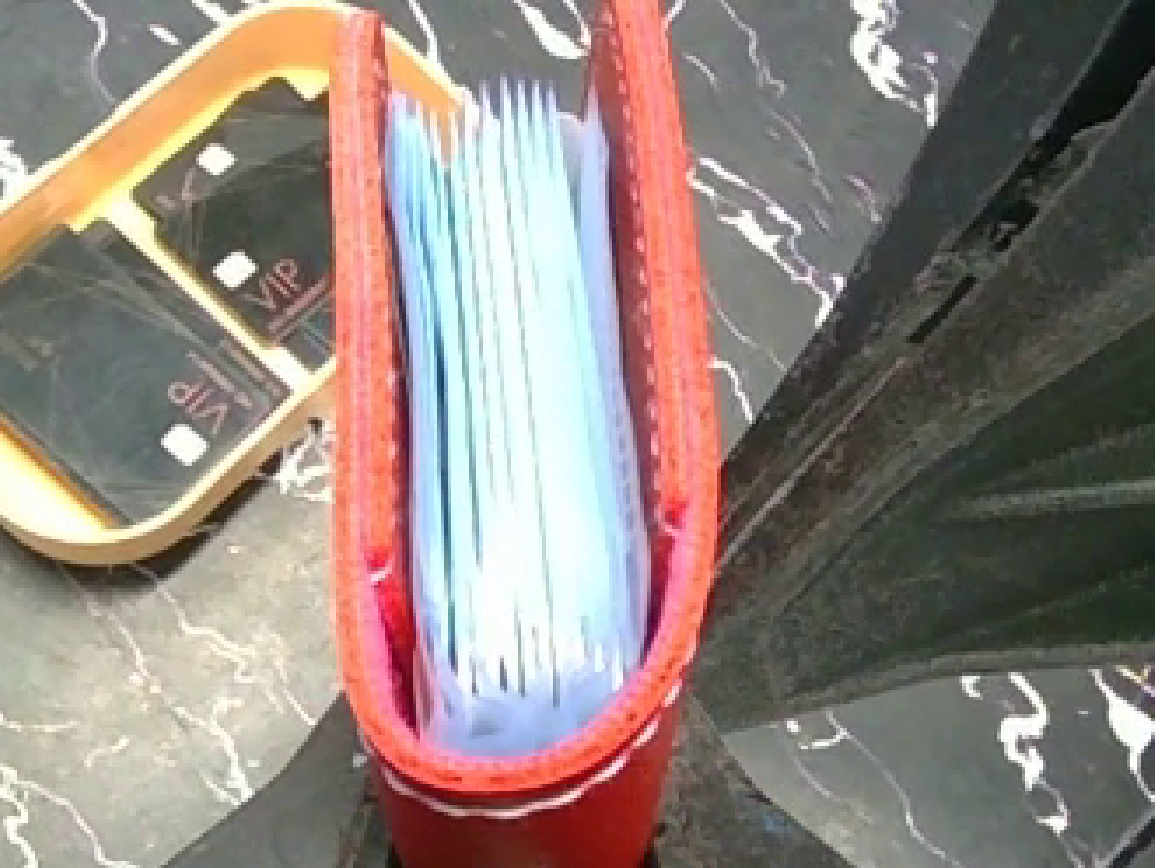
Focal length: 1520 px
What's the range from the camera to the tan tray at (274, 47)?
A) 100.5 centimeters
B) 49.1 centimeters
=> B
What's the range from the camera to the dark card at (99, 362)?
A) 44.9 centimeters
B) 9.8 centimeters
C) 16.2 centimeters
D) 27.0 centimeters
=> A
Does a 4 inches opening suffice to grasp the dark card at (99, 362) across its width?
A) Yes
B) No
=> A
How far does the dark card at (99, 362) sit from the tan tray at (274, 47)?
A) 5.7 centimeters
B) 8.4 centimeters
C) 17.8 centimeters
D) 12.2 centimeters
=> D
